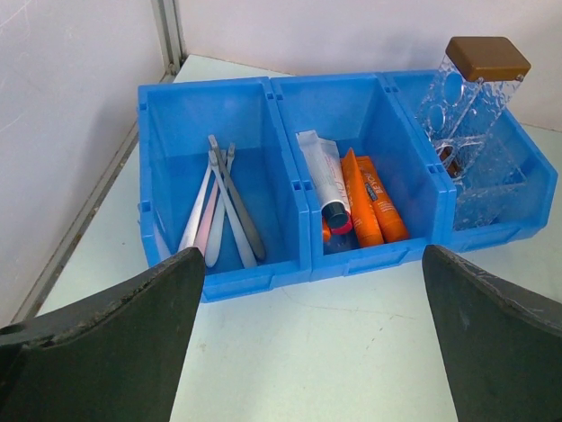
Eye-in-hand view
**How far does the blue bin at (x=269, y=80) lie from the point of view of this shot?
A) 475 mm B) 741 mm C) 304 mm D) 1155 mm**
A

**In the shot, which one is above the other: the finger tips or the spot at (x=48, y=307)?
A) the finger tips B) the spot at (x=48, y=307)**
A

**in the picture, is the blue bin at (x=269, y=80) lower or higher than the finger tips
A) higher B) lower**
A

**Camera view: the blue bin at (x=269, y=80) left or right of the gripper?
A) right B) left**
B

